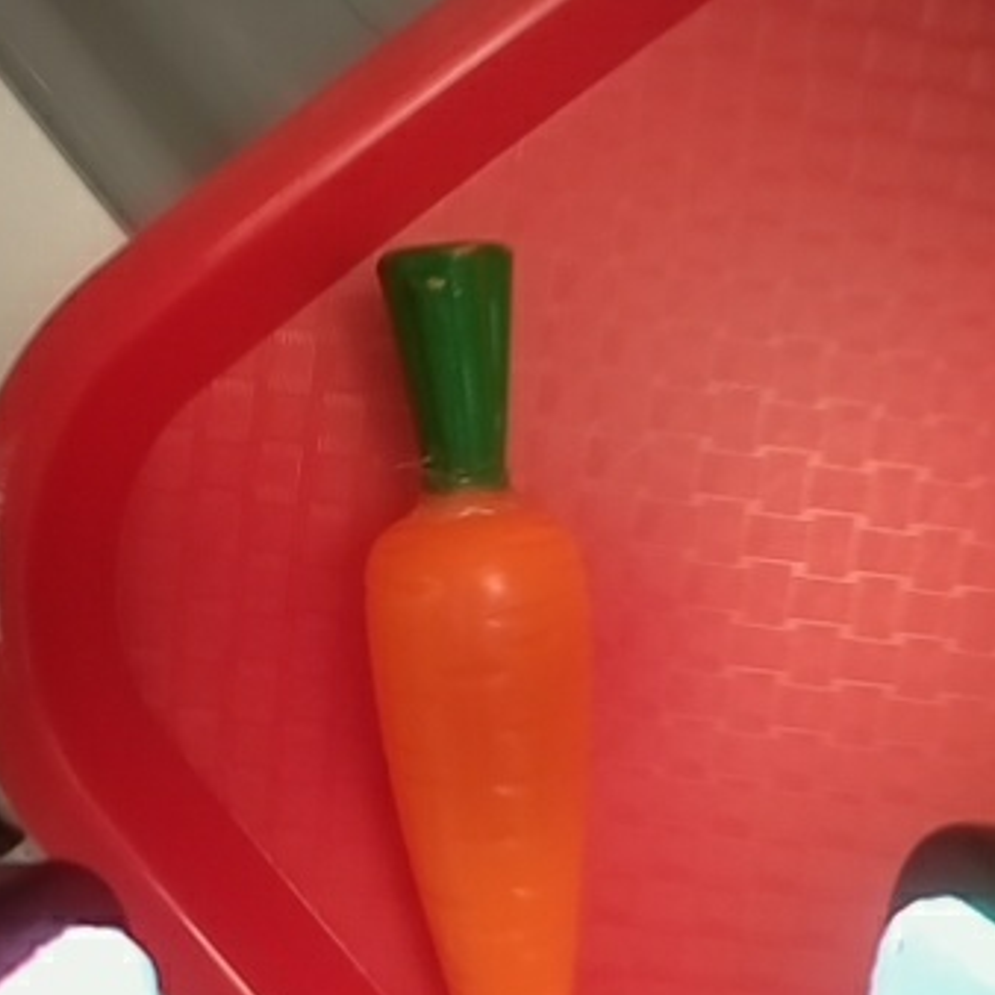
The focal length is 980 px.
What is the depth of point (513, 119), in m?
0.134
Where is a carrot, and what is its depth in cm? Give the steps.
Location: (475, 578)
Edge pixels: (377, 703), (586, 695)
Size in pixels = √((586 - 377)² + (703 - 695)²) = 209 px
Real size ≈ 2.6 cm
Depth = focal length × real size / size in pixels = 980 × 2.6 / 209 = 12.2 cm
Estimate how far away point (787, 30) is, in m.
0.137
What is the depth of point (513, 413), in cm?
14.1
